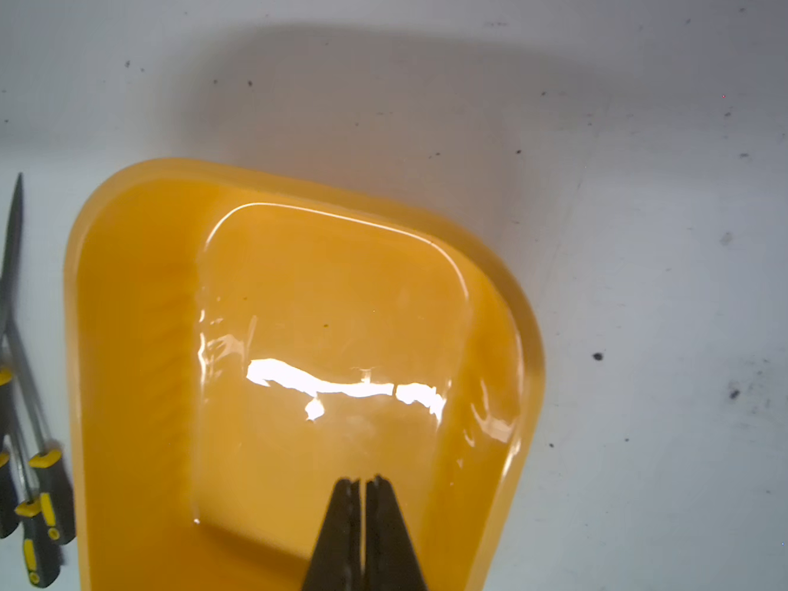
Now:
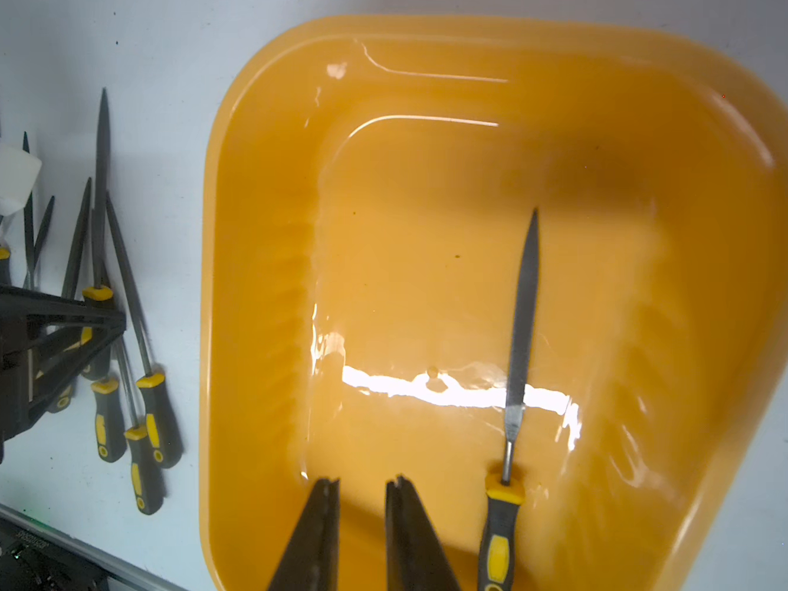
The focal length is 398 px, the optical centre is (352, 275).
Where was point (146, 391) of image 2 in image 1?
[40, 471]
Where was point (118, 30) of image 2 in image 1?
[12, 111]
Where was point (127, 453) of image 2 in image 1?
[19, 529]
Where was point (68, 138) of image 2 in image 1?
out of view
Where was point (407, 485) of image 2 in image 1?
on the gripper
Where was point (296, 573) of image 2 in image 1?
on the gripper
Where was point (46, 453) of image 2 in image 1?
out of view
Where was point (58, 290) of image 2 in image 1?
out of view
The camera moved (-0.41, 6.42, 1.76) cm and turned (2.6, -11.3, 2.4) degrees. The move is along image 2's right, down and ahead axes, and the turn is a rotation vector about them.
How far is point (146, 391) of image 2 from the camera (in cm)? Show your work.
Same point in image 1: (40, 471)
Lens distortion: small, but non-square pixels can throw off triangulation
Depth by eye ≈ 26.4 cm
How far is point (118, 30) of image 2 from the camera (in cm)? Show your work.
Same point in image 1: (12, 111)
Lens distortion: small, but non-square pixels can throw off triangulation
Depth by eye ≈ 22.0 cm
